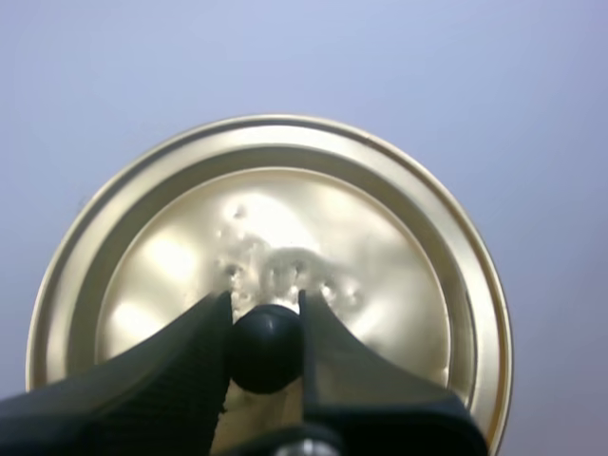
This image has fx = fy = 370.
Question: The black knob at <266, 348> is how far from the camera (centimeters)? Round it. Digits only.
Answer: 11

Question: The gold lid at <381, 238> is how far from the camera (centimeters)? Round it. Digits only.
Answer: 16

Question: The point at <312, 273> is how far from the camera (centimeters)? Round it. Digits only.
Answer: 15

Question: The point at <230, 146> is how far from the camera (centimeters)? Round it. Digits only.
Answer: 15

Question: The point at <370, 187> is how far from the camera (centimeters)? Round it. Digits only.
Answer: 16

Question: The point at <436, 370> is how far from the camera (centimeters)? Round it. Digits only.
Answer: 15

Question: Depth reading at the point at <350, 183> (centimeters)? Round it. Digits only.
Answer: 16

